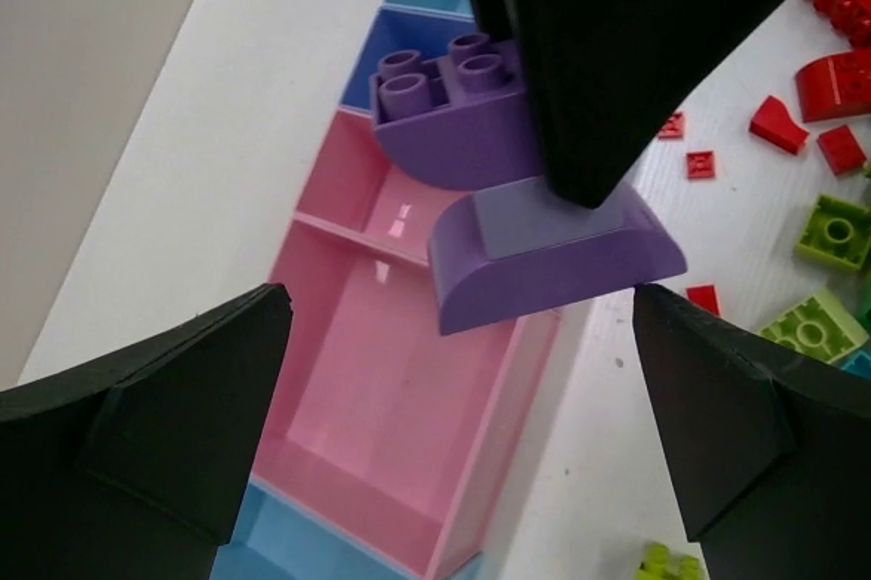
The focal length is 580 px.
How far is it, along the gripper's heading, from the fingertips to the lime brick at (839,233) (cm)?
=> About 11.2cm.
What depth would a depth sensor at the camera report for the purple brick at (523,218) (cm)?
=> About 12.6cm.
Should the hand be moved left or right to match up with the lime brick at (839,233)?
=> Right.
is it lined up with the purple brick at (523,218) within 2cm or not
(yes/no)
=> No.
